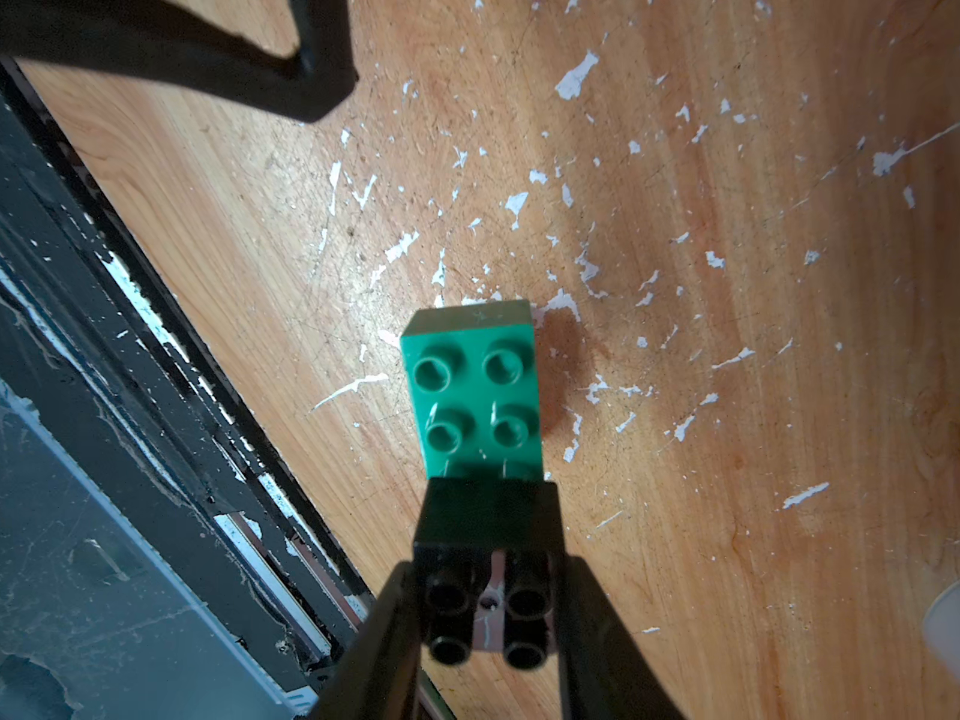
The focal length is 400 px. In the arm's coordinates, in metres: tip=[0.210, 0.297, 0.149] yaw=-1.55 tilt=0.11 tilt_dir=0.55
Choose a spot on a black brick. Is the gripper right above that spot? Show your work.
Black brick: pixel (487, 517)
Going straight down, the gripper lands at: (493, 581)
Gap right in the picture ~ -0.002 m
Gap up in the picture ~ 0.017 m
Picture right, in the arm's axes = (cos(yaw), sin(yaw)) = (cos(-1.55), sin(-1.55)) = (0.021, -1.000)
Picture up, in the arm's axes = (-sin(yaw), cos(yaw)) = (1.000, 0.021)
Move = gap right * picture right + gap up * picture up = -0.002 * (0.021, -1.000) + 0.017 * (1.000, 0.021) = (0.017, 0.002) m
New position = tip + move = (0.210, 0.297) + (0.017, 0.002) = (0.227, 0.299) m
Length of the move = sqrt(0.017**2 + 0.002**2) = 0.017 m
Lined up (within 0.02 m)? 0.017 < 0.02, so yes
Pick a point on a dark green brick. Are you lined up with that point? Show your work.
Dark green brick: pixel (474, 387)
Going straight down, the gripper lands at: (493, 581)
Gap right in the picture ~ -0.005 m
Gap up in the picture ~ 0.040 m
Picture right, in the arm's axes = (cos(yaw), sin(yaw)) = (cos(-1.55), sin(-1.55)) = (0.021, -1.000)
Picture up, in the arm's axes = (-sin(yaw), cos(yaw)) = (1.000, 0.021)
Move = gap right * picture right + gap up * picture up = -0.005 * (0.021, -1.000) + 0.040 * (1.000, 0.021) = (0.040, 0.006) m
New position = tip + move = (0.210, 0.297) + (0.040, 0.006) = (0.250, 0.303) m
Length of the move = sqrt(0.040**2 + 0.006**2) = 0.040 m
Lined up (within 0.02 m)? 0.040 >= 0.02, so no
